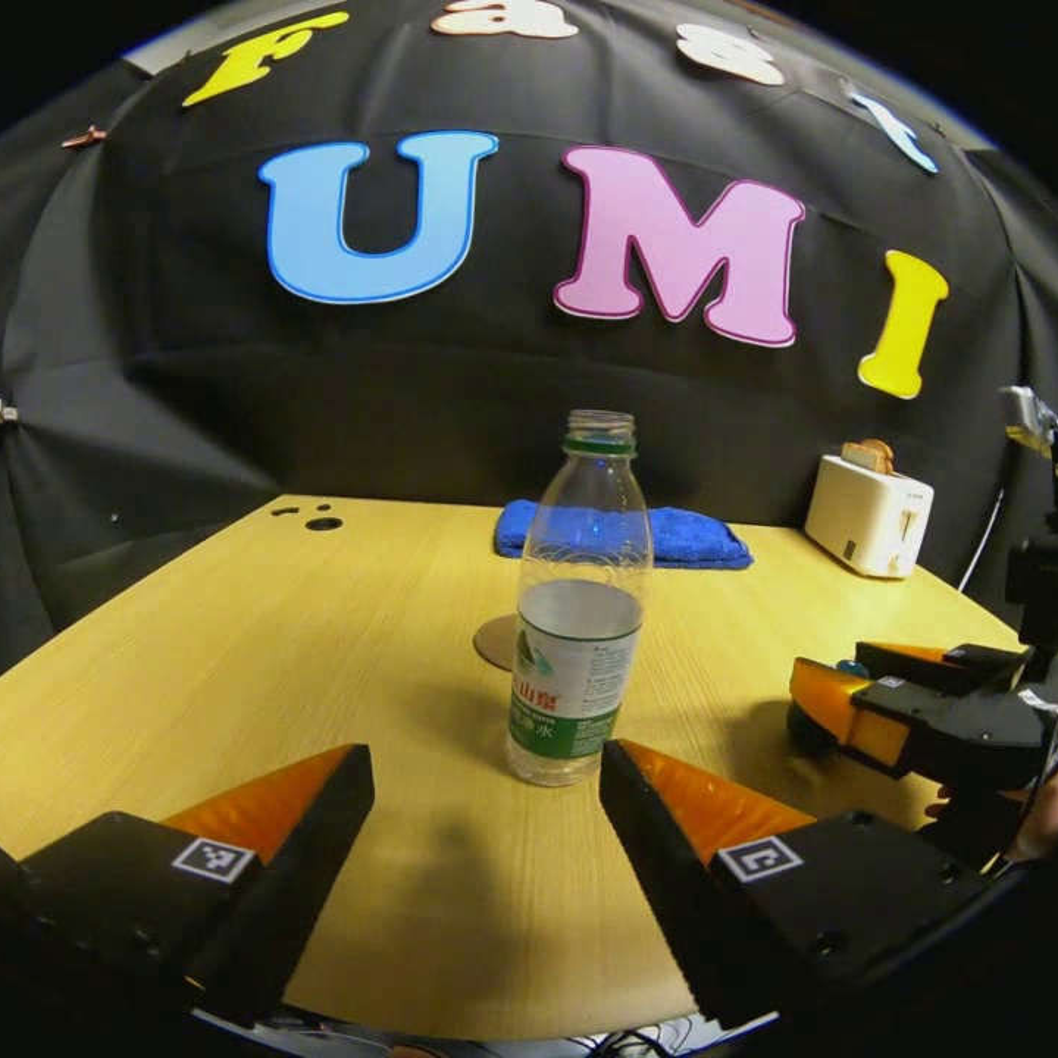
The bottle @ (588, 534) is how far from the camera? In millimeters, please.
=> About 182 mm.
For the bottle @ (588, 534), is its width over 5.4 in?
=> no
